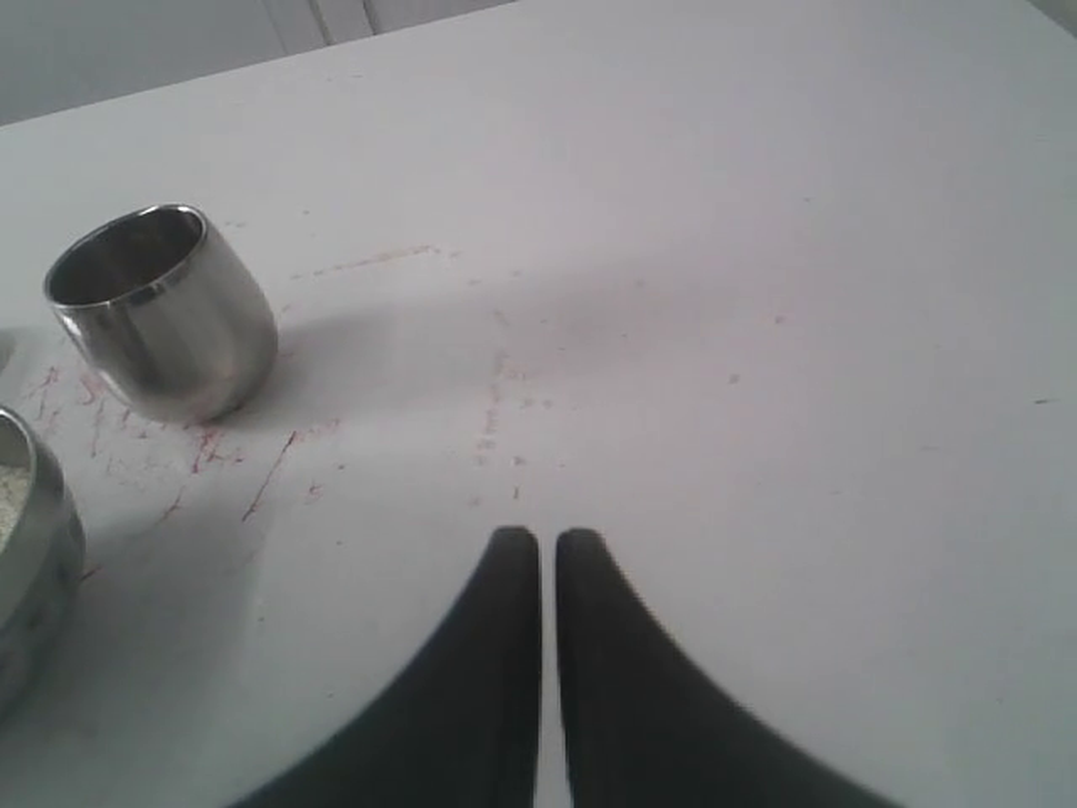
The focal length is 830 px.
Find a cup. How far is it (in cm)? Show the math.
Location: (162, 313)
Endpoints: (103, 226), (233, 408)
Apparent size = sqrt((233 - 103)**2 + (408 - 226)**2) = 224 px
True size ~ 9.7 cm
Distance from the camera = focal length * true size / apparent size = 830 * 9.7 / 224 = 35.9 cm
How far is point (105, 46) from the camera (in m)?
1.068
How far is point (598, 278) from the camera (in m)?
0.404
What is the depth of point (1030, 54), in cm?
47.3
